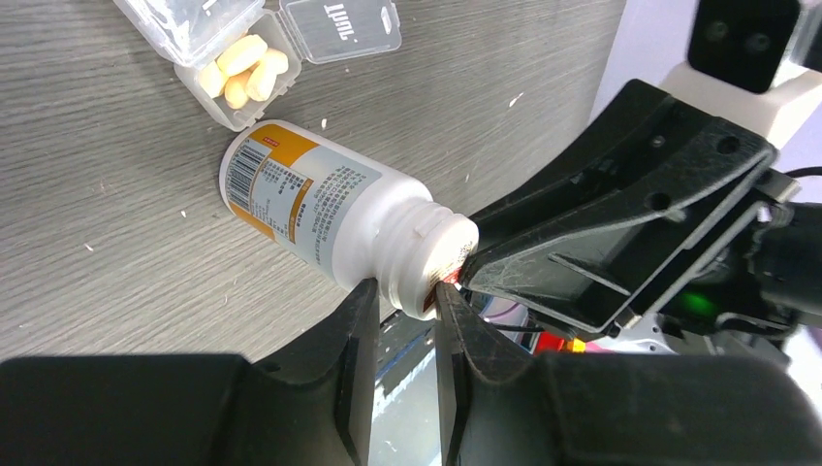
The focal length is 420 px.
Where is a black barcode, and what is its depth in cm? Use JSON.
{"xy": [249, 159], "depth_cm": 16.6}
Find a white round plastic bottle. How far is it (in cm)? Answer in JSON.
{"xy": [340, 209], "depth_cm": 14.2}
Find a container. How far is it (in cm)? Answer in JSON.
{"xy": [321, 31], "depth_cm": 15.2}
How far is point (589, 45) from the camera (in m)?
0.496
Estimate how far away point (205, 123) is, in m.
0.165
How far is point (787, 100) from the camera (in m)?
0.171
